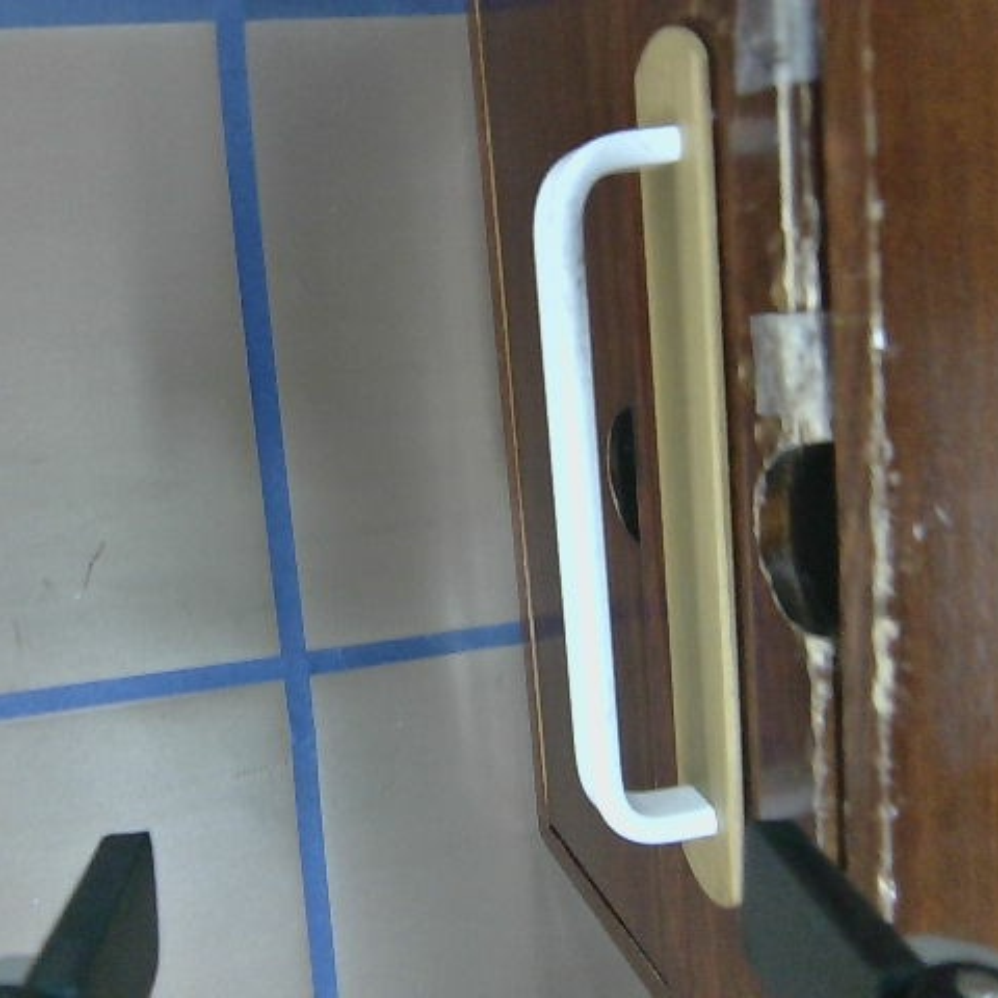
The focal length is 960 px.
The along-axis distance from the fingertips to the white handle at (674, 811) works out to 7.5 centimeters.
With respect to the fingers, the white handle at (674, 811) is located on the right.
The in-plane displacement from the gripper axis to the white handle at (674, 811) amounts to 6.3 centimeters to the right and 2.7 centimeters down.
